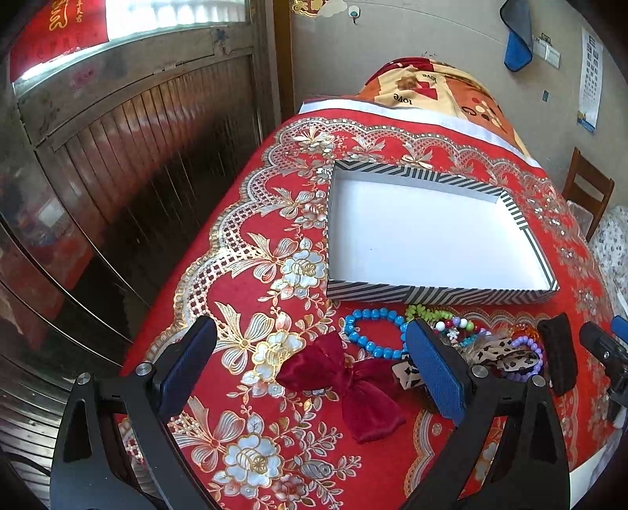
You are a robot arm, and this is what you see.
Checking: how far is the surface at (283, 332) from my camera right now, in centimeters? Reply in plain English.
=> It's about 22.4 centimetres away.
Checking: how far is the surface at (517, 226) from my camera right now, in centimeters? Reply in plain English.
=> It's about 29.4 centimetres away.
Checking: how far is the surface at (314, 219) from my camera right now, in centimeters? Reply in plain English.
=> It's about 32.0 centimetres away.
